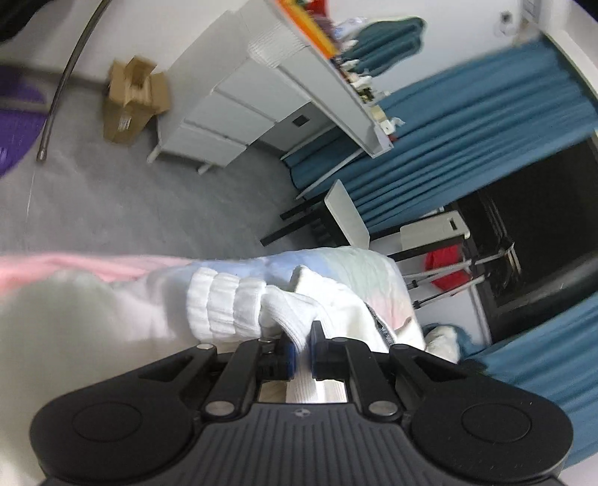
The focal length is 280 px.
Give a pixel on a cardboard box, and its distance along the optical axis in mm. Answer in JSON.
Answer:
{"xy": [131, 101], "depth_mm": 788}

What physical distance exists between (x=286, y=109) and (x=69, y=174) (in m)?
0.894

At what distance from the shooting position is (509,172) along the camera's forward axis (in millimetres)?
1396

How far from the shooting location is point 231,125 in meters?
1.028

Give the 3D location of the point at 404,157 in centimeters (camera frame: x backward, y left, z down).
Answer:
(-175.6, -71.2, -69.3)

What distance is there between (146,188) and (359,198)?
4.603 ft

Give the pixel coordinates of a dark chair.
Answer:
(321, 221)

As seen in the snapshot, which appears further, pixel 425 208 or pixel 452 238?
pixel 425 208

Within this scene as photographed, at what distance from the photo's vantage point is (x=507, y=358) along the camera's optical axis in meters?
1.347

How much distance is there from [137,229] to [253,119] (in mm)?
628

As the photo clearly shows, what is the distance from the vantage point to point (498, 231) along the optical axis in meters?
1.606

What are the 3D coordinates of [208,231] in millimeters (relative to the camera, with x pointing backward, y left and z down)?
(-1247, 412, -132)

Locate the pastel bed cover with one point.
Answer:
(336,262)

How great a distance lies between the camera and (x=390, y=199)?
5.979 ft

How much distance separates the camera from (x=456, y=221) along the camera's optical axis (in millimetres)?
1386

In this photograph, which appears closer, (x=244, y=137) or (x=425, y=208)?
(x=244, y=137)

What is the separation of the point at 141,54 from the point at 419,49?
149.2 cm

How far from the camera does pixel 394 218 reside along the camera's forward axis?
5.903 ft

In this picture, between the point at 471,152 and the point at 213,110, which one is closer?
the point at 213,110

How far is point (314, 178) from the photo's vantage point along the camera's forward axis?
201.7 cm
